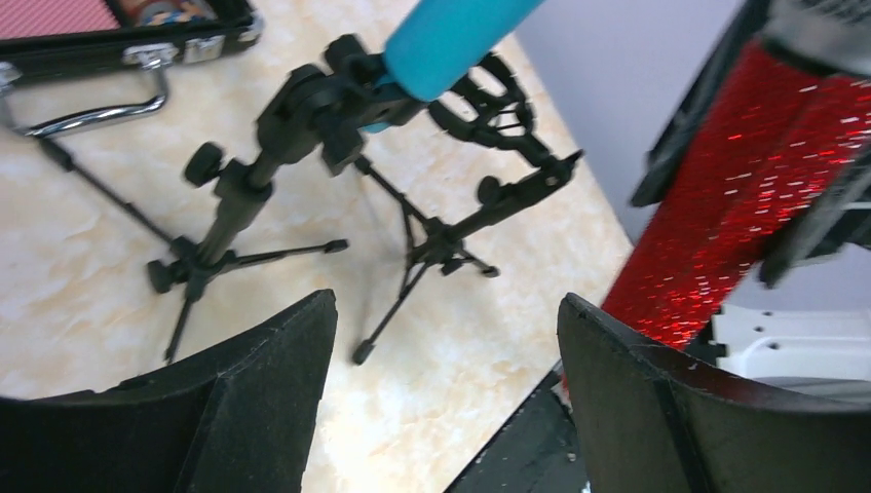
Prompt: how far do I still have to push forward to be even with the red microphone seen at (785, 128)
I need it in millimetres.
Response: 16mm

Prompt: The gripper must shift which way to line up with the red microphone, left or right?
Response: right

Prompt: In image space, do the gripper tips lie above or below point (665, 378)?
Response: above

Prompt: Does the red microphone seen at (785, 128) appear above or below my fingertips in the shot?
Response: above

